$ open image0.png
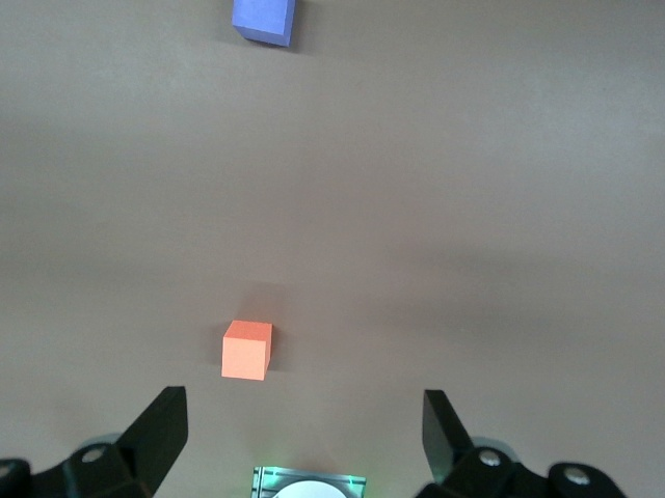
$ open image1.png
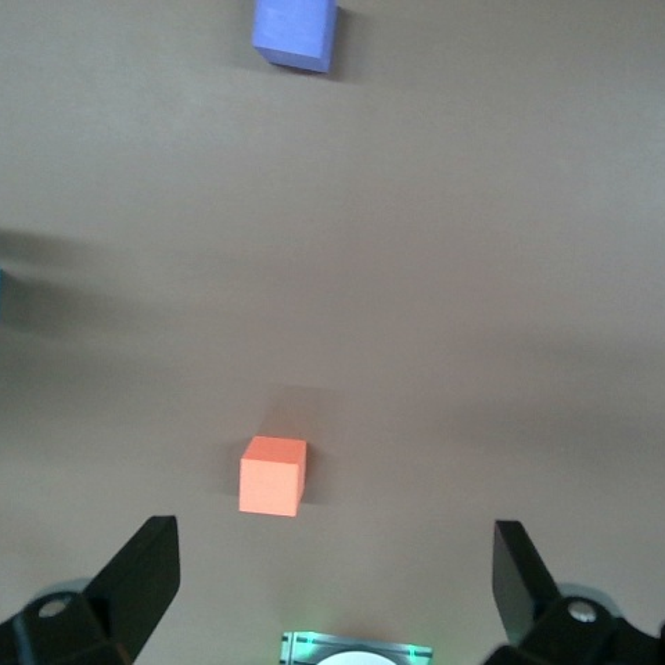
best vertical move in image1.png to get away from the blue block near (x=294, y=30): down
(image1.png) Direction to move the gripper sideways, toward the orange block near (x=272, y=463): left.
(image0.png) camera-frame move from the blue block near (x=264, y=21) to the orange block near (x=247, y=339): 4 centimetres to the left, 38 centimetres down and 10 centimetres forward
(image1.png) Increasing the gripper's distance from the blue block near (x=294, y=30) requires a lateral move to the right.
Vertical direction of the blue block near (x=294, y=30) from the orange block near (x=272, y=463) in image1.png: up
